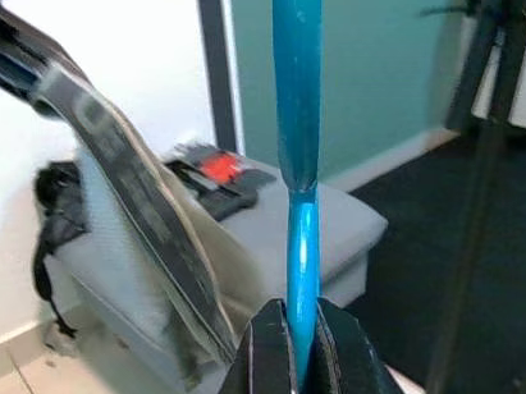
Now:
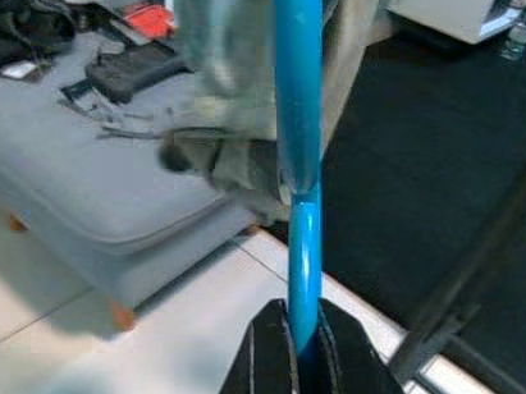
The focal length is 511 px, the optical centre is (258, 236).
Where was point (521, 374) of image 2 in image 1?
out of view
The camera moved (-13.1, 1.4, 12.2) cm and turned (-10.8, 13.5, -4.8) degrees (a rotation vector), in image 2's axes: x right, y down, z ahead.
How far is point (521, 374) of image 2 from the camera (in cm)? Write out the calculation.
Same point in image 1: out of view, so can't triangulate
Estimated depth ≈ 91.6 cm
